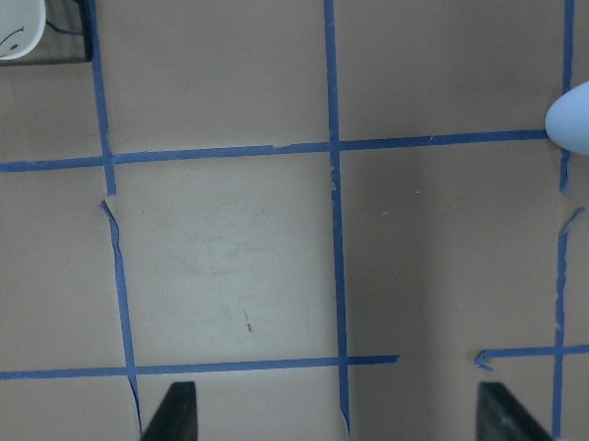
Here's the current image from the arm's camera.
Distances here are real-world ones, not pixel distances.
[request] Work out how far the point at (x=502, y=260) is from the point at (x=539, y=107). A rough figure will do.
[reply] Roughly 17cm.
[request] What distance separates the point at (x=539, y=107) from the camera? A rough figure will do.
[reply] Roughly 48cm.
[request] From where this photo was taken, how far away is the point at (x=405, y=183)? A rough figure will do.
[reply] Roughly 49cm.
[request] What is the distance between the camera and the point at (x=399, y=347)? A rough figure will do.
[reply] Roughly 52cm.
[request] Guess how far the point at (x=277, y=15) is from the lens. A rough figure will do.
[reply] Roughly 47cm.
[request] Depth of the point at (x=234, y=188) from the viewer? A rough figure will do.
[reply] Roughly 50cm.
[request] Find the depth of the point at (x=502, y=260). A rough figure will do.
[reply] Roughly 50cm.
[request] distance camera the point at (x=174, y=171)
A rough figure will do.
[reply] Roughly 50cm.
